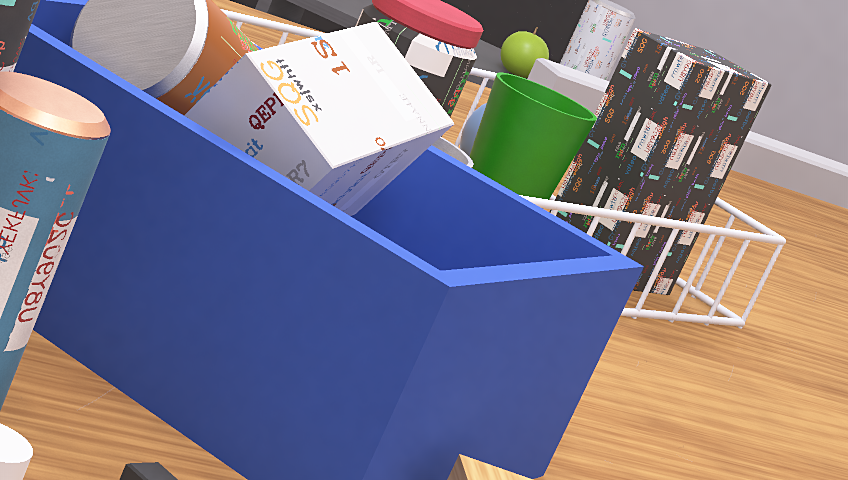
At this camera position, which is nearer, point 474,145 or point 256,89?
point 256,89

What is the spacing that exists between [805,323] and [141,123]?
83.3 centimetres

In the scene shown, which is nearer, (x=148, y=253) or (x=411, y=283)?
(x=411, y=283)

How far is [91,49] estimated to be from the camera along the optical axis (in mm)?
936

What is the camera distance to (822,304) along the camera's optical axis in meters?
1.656

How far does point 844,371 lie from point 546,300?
0.648 meters

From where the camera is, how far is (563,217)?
4.631 ft

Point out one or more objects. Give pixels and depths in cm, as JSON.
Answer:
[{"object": "cup", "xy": [528, 136], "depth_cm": 132.4}]

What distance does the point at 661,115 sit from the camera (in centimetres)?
136.1

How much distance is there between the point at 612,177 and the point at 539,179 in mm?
71

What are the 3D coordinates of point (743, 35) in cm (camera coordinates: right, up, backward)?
(67.5, 43.2, -413.9)

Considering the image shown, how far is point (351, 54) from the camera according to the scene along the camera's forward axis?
3.025ft

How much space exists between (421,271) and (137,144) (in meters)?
0.152

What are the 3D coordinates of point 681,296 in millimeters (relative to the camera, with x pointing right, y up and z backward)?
(182, -40, -1382)

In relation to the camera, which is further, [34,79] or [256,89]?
[256,89]

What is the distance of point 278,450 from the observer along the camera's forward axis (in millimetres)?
826

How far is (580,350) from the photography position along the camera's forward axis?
3.094 feet

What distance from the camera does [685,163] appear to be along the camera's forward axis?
139.2 cm
